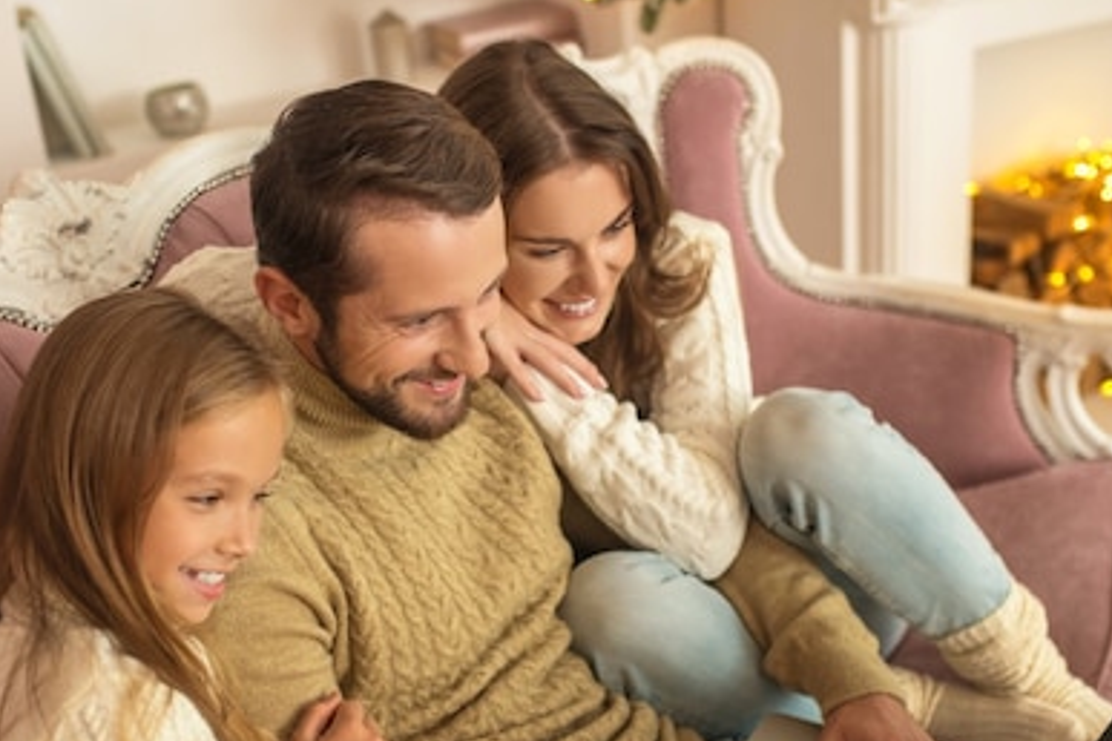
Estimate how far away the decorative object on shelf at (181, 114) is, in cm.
257.4
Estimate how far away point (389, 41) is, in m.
2.76
